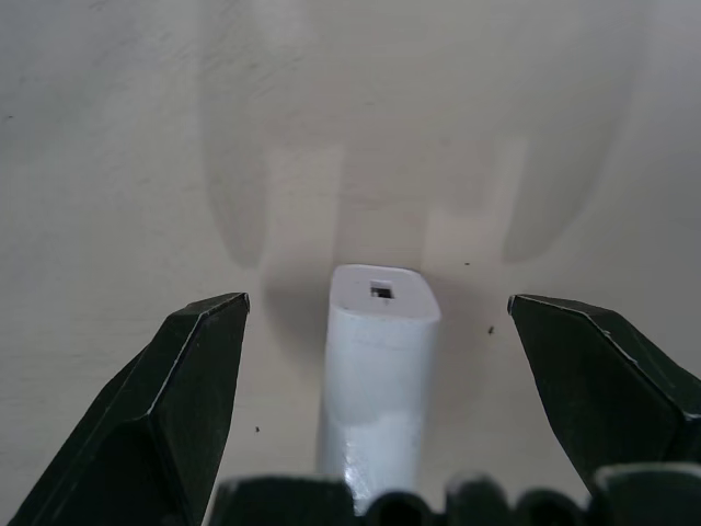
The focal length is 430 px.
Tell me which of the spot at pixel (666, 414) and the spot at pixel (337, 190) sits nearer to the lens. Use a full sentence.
Between the spot at pixel (666, 414) and the spot at pixel (337, 190), the one closer to the camera is the spot at pixel (666, 414).
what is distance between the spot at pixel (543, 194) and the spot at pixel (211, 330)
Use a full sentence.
Going straight from the spot at pixel (543, 194) to the spot at pixel (211, 330) covers 9.1 cm.
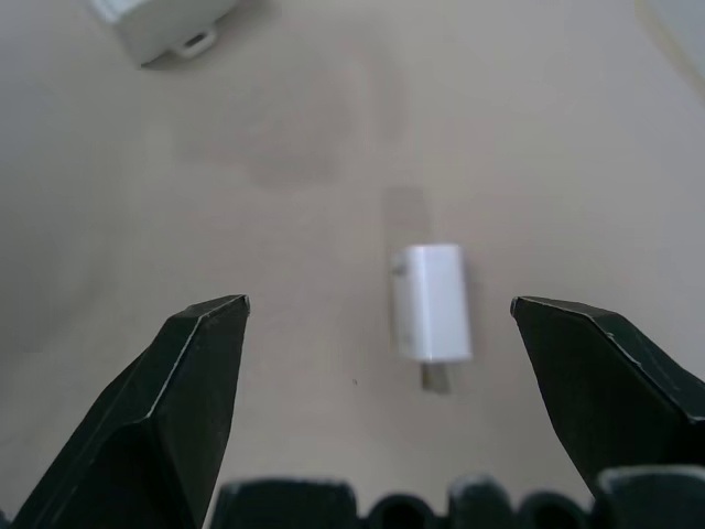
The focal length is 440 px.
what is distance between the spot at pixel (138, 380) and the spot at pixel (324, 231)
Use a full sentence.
Going straight from the spot at pixel (138, 380) to the spot at pixel (324, 231) covers 15.2 cm.
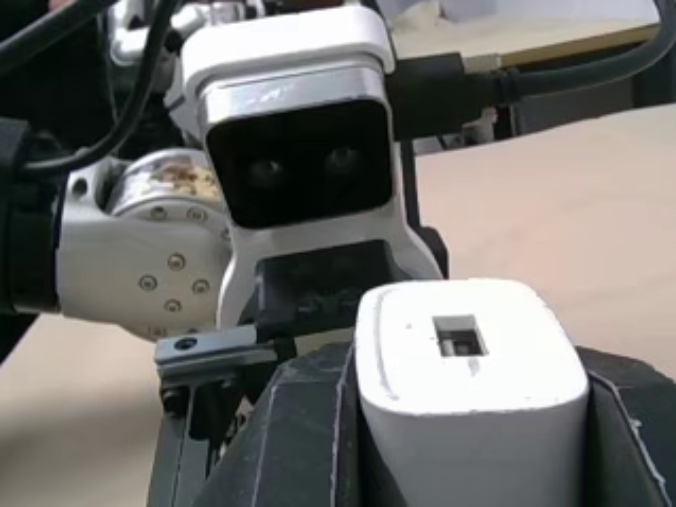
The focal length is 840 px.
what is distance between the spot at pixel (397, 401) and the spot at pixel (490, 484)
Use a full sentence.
Going straight from the spot at pixel (397, 401) to the spot at pixel (490, 484) covers 1.1 cm.
